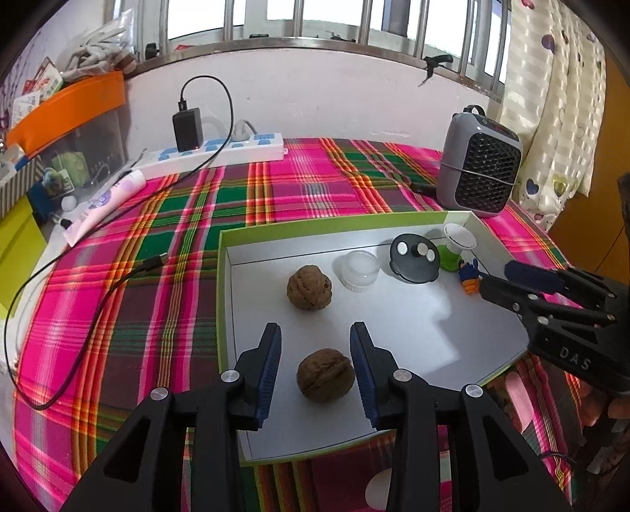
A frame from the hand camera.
does the spot at pixel (239,77) sit closer to the lens than the spot at pixel (153,227) does
Answer:
no
does the spot at pixel (488,160) sit closer to the lens than the spot at pixel (214,364) does
Answer:
no
does the spot at pixel (253,277) sit closer to the lens than the spot at pixel (218,312) does
Answer:
no
Estimate depth: the spot at pixel (471,277). (Unit: inches)
Answer:
6.9
Say how far the spot at pixel (239,77) is from the spot at pixel (471,277). (Unit: inches)
Answer:
19.9
Let me check the distance from the spot at pixel (253,277) to the spot at pixel (214,364). (Unit: inches)
Answer:
2.8
